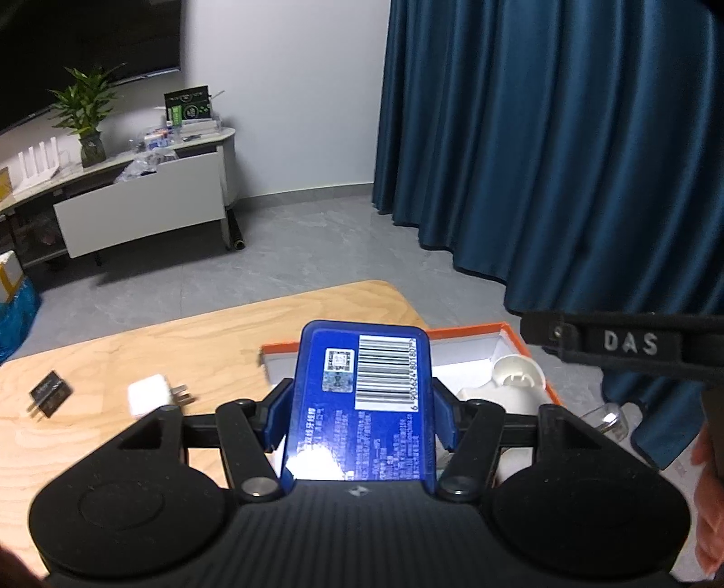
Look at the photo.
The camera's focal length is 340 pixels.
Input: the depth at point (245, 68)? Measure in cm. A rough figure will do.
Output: 109 centimetres.
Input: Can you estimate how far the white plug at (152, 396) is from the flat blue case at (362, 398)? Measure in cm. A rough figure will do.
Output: 21 centimetres.
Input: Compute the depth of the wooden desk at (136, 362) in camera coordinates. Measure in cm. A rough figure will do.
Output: 30 centimetres.
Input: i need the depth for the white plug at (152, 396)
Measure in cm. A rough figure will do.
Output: 24 centimetres.
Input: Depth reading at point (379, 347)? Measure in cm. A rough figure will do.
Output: 14 centimetres.
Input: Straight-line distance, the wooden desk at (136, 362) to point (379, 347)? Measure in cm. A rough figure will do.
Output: 29 centimetres.
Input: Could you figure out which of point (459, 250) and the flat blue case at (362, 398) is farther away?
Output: Point (459, 250).
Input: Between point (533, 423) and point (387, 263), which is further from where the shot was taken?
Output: Point (387, 263).
